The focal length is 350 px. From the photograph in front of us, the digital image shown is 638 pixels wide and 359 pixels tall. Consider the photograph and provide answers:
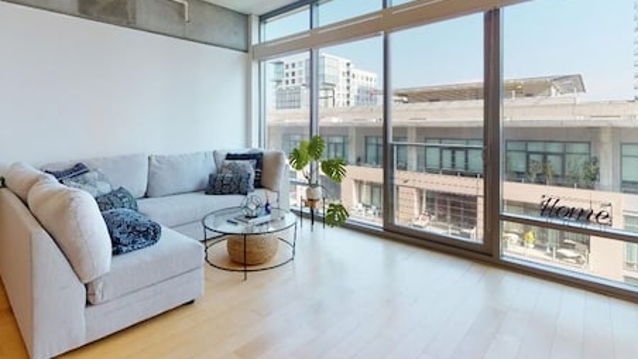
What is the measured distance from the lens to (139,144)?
13.0 feet

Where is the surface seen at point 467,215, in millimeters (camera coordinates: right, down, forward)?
(1385, 326, 3512)

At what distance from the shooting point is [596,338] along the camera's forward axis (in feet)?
7.45

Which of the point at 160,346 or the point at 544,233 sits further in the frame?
the point at 544,233

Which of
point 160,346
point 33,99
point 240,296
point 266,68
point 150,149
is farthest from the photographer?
point 266,68

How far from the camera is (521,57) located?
3084 millimetres

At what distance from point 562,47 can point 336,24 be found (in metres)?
2.25

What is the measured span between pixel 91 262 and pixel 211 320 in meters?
0.84

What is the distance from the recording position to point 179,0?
4092 millimetres

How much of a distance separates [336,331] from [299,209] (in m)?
2.71

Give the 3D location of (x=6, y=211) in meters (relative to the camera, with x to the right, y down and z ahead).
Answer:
(-2.21, 0.22, 2.25)

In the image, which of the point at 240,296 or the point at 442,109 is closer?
the point at 240,296

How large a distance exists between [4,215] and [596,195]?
4410 millimetres

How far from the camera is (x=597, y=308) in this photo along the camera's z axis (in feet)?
8.61

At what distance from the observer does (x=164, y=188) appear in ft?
12.5

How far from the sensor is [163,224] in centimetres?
324

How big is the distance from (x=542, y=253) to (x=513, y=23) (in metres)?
1.95

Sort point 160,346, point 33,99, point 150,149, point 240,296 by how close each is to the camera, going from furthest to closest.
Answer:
point 150,149, point 33,99, point 240,296, point 160,346

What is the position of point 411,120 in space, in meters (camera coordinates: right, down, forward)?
(0.95, -0.64, 3.79)

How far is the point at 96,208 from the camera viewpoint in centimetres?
191

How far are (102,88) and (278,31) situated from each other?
2.58 meters

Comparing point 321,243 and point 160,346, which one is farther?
point 321,243

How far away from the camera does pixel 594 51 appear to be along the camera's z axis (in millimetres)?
2789
